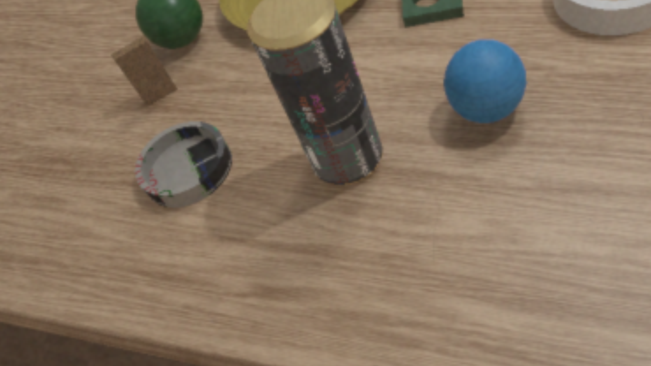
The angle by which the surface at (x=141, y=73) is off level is 90 degrees.
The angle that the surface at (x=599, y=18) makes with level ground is 89 degrees.
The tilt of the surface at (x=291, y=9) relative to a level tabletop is 0 degrees.
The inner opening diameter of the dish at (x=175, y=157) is 0.062 metres.
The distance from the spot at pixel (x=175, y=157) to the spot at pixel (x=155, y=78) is 0.080 metres.
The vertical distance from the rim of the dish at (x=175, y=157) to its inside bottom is 0.013 metres.
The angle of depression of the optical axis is 48 degrees.
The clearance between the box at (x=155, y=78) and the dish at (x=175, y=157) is 0.057 metres.
